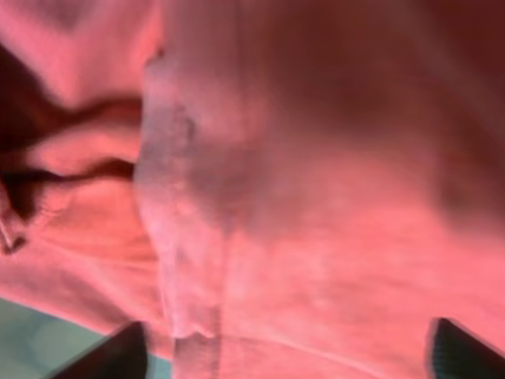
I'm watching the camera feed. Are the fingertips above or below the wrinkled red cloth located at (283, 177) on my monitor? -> Below.
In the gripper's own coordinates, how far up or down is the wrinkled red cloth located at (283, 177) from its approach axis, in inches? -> 1.2 inches up.
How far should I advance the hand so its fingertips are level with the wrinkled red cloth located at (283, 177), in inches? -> 1.8 inches.
